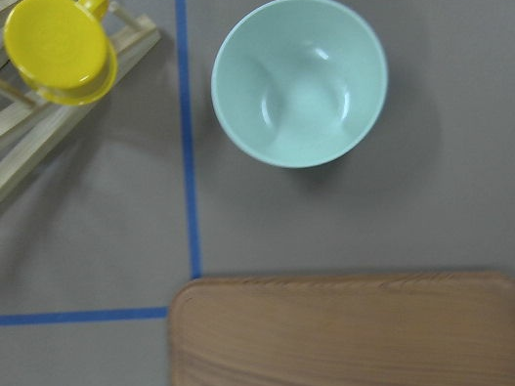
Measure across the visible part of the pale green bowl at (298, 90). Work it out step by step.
Physical span: about 13.5 cm
Opposite edges: (212, 82), (387, 82)
Span in pixels = 387 - 212 = 175 px
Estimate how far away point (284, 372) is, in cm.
37.6
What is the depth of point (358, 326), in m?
0.371
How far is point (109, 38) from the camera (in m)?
0.401
